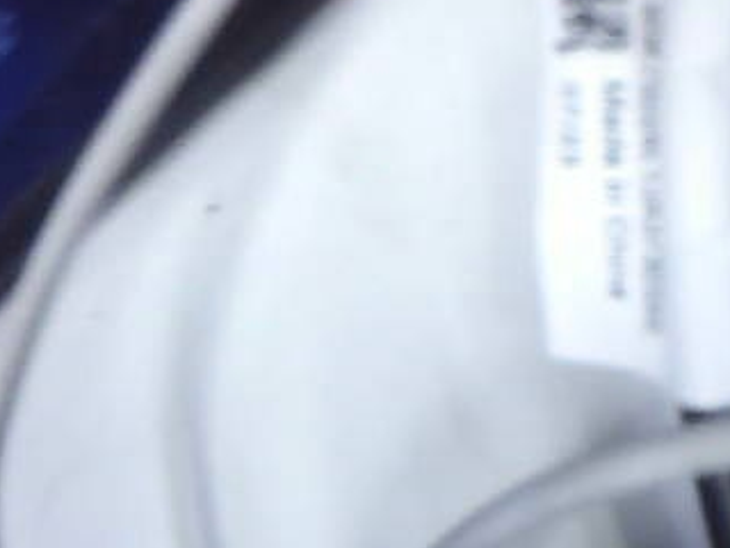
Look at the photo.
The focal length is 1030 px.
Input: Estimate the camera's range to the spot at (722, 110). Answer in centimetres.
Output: 6.7
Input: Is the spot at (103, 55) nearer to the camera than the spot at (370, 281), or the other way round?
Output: spot at (370, 281)
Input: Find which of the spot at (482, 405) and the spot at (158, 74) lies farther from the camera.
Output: spot at (158, 74)
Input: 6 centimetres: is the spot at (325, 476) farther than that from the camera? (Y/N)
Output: Y
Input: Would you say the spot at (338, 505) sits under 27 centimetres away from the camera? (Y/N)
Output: Y
